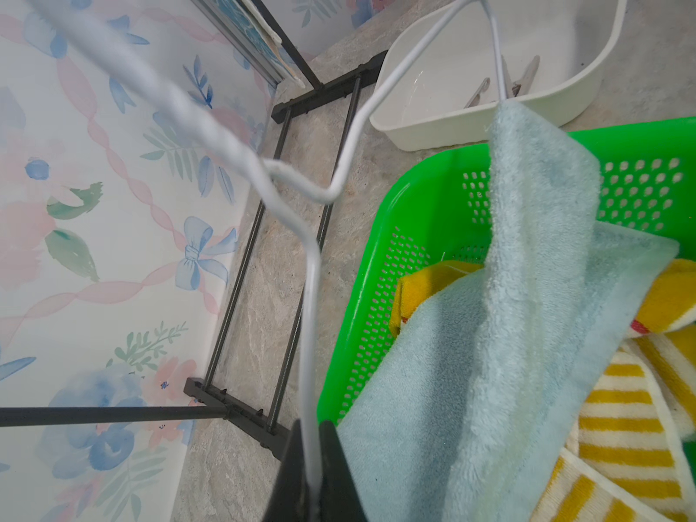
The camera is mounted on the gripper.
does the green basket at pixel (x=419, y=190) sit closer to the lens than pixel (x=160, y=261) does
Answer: yes
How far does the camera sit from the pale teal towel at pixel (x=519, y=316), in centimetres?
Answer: roughly 14.2 centimetres
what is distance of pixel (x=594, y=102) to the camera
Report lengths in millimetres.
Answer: roughly 321 millimetres
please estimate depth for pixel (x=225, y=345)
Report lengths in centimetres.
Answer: roughly 53.0 centimetres
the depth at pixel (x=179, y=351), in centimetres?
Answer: roughly 53.2 centimetres
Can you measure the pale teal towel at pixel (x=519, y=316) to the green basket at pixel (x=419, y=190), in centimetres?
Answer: roughly 17.7 centimetres
